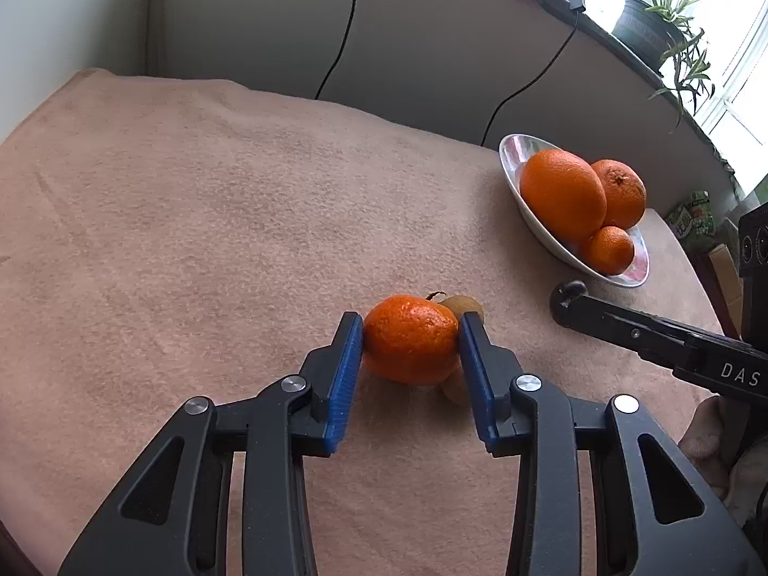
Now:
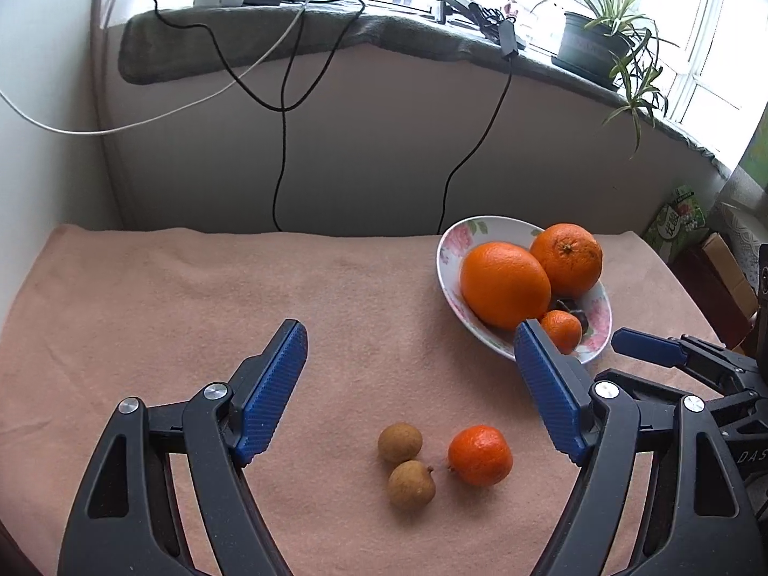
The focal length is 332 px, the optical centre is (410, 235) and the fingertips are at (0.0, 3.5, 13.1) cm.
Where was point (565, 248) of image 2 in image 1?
[617, 178]
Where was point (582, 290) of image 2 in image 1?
[626, 223]
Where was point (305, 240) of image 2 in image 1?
[360, 114]
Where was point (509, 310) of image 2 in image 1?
[567, 216]
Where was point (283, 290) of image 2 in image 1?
[336, 146]
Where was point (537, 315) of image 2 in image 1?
[591, 229]
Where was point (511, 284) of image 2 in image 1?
[575, 189]
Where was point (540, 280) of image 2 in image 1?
[600, 194]
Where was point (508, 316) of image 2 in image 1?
[565, 221]
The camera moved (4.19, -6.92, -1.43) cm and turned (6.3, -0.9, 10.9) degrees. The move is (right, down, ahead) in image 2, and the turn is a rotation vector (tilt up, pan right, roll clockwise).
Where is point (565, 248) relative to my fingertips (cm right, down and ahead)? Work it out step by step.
Same point in image 1: (617, 178)
Lens distortion: too large to triangulate
Estimated depth ≈ 26.9 cm
Right of the camera ≈ 13.6 cm
Down from the camera ≈ 1.1 cm
Offset = (right, down, depth) - fingertips = (13.6, 1.1, 26.9) - (0.0, 3.5, 13.1) = (13.6, -2.4, 13.8) cm
Between the fingers? no
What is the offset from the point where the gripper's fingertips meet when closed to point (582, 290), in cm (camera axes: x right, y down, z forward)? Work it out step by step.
Same point in image 1: (626, 223)
Lens distortion: too large to triangulate
Estimated depth ≈ 26.7 cm
Right of the camera ≈ 15.4 cm
Down from the camera ≈ 4.9 cm
Offset = (right, down, depth) - fingertips = (15.4, 4.9, 26.7) - (0.0, 3.5, 13.1) = (15.4, 1.4, 13.6) cm
Between the fingers? no
